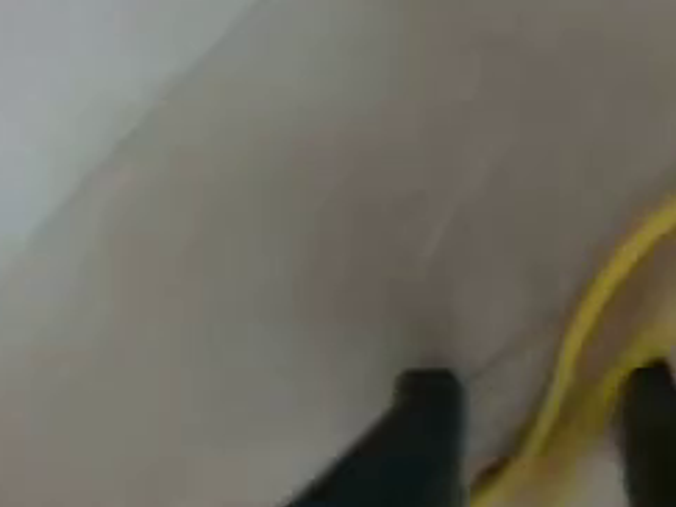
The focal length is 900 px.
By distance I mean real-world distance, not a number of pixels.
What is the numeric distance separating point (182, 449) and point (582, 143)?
0.058m

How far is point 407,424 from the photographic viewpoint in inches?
3.43

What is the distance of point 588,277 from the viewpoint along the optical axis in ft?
0.307

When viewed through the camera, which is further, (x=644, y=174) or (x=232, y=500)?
(x=232, y=500)

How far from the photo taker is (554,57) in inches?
3.42

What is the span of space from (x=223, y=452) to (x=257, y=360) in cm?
1.3

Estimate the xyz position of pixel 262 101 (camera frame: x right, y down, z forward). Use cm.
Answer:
(-0.7, -1.5, 9.3)

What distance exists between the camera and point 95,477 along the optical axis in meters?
0.111

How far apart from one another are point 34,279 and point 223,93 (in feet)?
0.101

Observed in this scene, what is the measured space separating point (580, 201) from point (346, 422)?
3.7cm

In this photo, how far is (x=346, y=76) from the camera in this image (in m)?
0.091

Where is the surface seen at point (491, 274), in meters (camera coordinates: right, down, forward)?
(0.016, 0.002, 0.095)

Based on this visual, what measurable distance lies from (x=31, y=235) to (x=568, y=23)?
6.1cm

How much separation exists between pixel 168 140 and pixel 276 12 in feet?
0.058

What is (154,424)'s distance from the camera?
0.353ft

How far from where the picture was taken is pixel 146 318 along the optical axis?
0.338ft

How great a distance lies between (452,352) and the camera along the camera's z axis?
3.89 inches

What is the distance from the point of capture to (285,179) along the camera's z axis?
9.5 cm

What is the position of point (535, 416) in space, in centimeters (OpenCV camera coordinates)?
(2.2, 1.8, 10.0)
